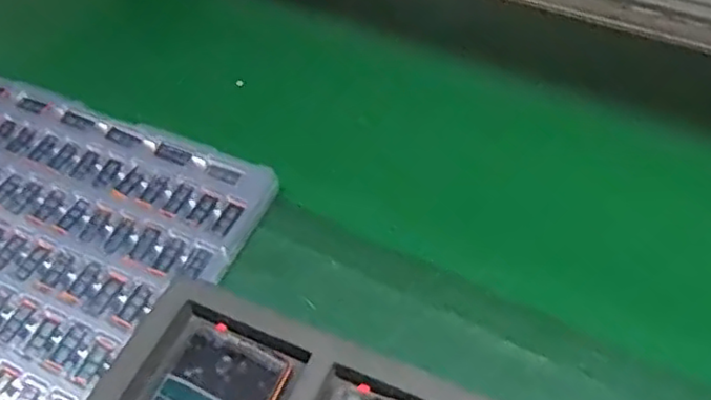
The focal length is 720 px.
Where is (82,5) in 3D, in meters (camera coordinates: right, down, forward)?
(-0.484, -0.345, 1.234)

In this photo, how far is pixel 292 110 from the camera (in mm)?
1495

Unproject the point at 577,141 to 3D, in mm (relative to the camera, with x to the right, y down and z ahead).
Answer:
(470, -126, 1602)

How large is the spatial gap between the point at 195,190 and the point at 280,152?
0.872 m

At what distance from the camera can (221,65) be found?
1.368 meters

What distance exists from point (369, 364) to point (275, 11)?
102.9 centimetres

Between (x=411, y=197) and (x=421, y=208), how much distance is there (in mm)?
34

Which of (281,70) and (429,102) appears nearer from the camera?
(281,70)

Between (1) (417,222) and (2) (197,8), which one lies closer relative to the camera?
(2) (197,8)

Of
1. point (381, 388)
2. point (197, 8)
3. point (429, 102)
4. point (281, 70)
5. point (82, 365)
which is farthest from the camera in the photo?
point (429, 102)

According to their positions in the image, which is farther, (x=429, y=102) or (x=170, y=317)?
(x=429, y=102)

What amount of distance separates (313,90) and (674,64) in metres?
0.723

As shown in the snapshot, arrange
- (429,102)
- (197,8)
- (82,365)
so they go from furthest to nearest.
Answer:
(429,102) → (197,8) → (82,365)

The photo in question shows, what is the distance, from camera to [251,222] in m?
0.649

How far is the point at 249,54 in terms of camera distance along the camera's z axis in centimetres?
139.0

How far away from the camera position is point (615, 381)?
1.881ft

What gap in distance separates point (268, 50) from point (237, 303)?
0.969 m

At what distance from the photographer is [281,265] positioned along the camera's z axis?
2.109 ft

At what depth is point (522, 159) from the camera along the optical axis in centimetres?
164.2

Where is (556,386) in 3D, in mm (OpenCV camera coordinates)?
(153, 144, 570)

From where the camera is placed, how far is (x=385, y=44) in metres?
1.498

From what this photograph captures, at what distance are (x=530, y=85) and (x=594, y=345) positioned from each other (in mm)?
1078

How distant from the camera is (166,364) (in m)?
0.490
